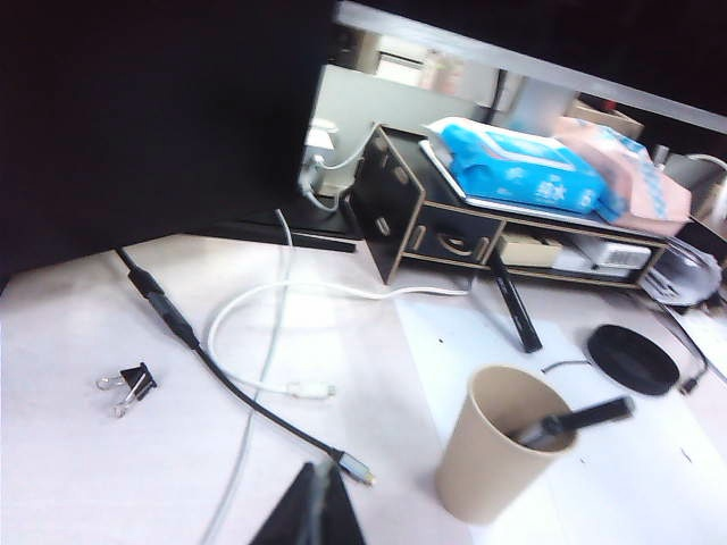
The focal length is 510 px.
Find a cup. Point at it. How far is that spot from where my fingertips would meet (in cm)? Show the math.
Where the fingertips would meet: pixel (322, 480), depth ≈ 9.5 cm
Cup: pixel (502, 445), depth ≈ 30.8 cm
Forward = object depth − fingertip depth = 30.8 − 9.5 = 21.3 cm
Right of the fingertips ≈ 8.6 cm
Down from the fingertips ≈ 6.4 cm
Distance = √(forward² + right² + down²) = √(21.3² + 8.6² + 6.4²) = 23.8 cm
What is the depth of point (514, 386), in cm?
36.5
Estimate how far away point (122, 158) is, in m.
0.372
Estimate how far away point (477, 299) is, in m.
0.614
